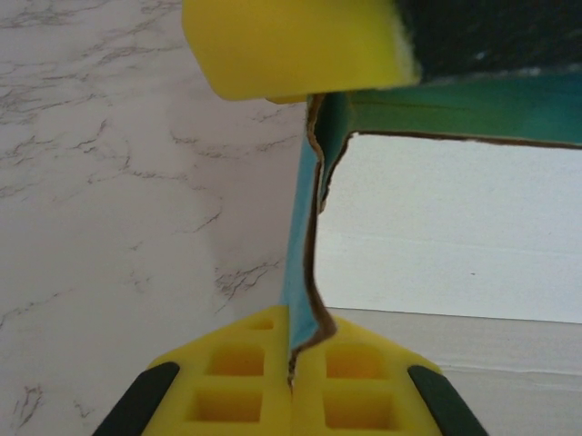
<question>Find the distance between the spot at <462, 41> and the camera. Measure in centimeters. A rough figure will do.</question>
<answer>approximately 3 cm</answer>
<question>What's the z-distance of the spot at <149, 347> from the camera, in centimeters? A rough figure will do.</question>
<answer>approximately 15 cm</answer>
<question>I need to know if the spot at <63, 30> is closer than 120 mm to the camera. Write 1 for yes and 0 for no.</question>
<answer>0</answer>
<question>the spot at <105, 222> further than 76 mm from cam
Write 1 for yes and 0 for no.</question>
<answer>1</answer>
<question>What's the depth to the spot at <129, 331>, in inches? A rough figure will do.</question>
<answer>approximately 6 in</answer>
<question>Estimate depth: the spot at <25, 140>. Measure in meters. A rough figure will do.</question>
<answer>approximately 0.20 m</answer>
